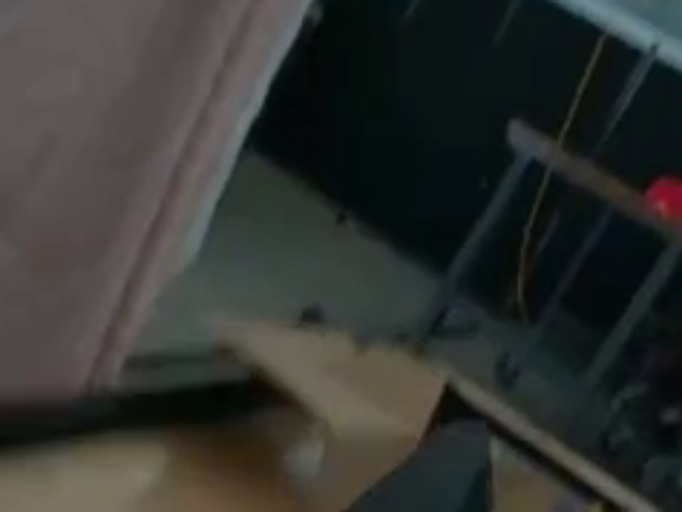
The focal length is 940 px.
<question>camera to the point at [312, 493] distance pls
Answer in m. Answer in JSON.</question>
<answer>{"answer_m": 0.56}</answer>
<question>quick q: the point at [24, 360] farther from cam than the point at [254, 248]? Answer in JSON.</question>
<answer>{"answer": false}</answer>
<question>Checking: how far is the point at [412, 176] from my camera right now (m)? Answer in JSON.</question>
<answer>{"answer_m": 4.17}</answer>
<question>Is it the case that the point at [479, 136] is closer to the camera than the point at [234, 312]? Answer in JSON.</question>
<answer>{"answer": false}</answer>
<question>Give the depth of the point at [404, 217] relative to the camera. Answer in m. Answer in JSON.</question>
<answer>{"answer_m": 4.19}</answer>
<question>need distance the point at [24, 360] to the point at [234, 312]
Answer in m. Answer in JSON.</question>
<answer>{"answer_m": 1.57}</answer>
